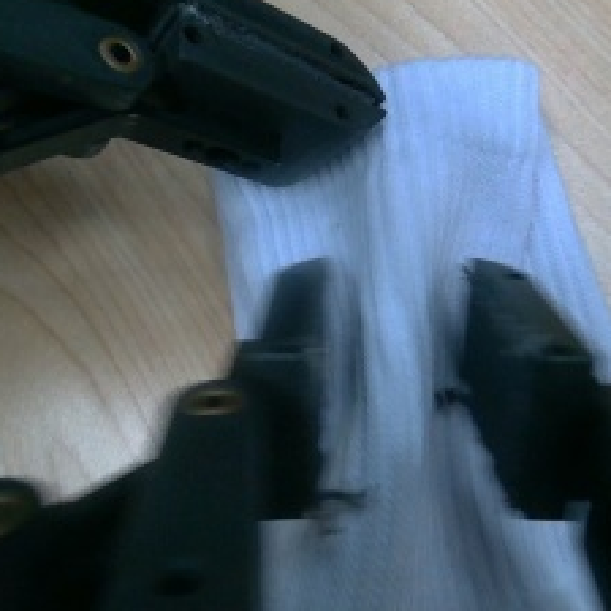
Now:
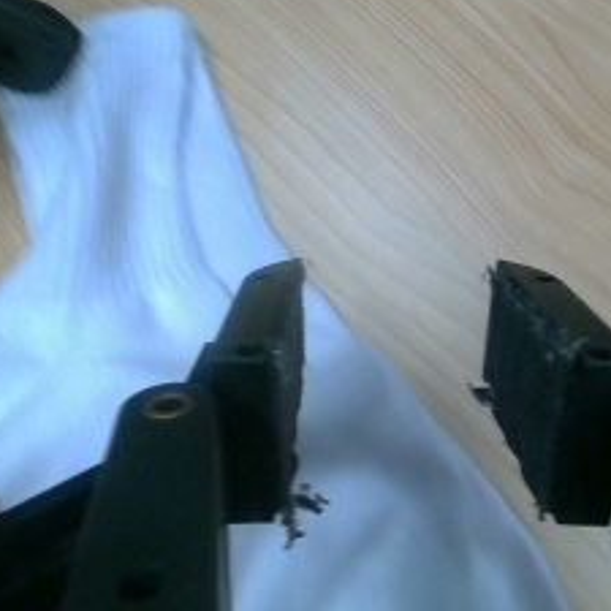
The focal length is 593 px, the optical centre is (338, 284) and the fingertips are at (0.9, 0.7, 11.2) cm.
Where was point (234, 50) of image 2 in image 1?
[594, 131]
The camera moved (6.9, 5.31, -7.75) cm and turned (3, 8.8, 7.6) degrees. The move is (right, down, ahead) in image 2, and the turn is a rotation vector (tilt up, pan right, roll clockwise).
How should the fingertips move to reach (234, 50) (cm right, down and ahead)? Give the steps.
In image 1: (594, 131)
Lens distortion: small
With the camera's turn undone = (594, 131) rotated by (-3, -8.8, -7.6) degrees = (471, 146)
Disparity in x = 471 - 234 = 237 px
Pixels from centre = 471 - 338 = 133 px
Depth = (focal length · move right - pixels from centre · move ahead) / disparity = (593 · 6.9 - 133 · (-7.75)) / 237 = (4091.7 - (-1030.75)) / 237 = 5122.45 / 237 = 21.6 cm
Right of the camera = (x - centre x) · depth / focal length = (234 - 338) · 21.6 / 593 = -3.8 cm
Down from the camera = (y - centre y) · depth / focal length = (50 - 284) · 21.6 / 593 = -8.5 cm
From the fingertips = (right, down, depth) - fingertips = (-3.8, -8.5, 21.6) - (0.9, 0.7, 11.2) = (-4.7, -9.2, 10.4) cm
Would the fingertips close on that exact spot? no
